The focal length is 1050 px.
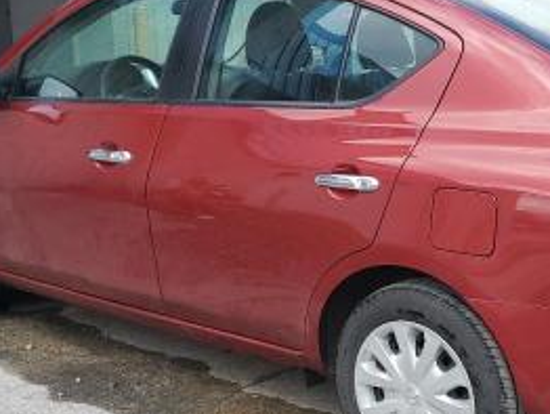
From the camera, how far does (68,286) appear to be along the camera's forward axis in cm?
443

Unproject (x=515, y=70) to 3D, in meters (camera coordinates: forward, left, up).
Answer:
(2.96, -0.68, 0.39)

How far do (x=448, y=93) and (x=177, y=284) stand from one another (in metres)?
1.32

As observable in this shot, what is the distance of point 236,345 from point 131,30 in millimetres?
1333

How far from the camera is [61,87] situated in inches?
174

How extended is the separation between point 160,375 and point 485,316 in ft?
6.02

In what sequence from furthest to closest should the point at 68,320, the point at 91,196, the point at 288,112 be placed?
1. the point at 68,320
2. the point at 91,196
3. the point at 288,112

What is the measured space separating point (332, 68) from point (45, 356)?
6.56 feet

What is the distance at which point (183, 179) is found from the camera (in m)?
3.75

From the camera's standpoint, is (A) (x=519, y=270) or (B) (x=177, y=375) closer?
(A) (x=519, y=270)

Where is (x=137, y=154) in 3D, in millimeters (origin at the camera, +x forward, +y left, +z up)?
(3939, 491, 190)

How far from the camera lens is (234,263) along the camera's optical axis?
3.63 m

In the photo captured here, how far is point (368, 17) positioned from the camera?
3.34 metres

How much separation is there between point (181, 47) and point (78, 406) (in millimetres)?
1391

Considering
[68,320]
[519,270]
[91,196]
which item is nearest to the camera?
[519,270]

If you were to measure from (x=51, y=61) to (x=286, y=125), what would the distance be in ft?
4.81

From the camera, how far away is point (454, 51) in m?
3.09

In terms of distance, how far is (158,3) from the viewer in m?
4.10

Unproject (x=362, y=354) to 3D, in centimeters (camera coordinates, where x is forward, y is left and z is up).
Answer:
(325, -27, -46)

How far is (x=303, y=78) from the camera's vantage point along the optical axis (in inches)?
137

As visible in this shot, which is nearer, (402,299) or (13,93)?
(402,299)

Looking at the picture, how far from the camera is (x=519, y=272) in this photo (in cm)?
279
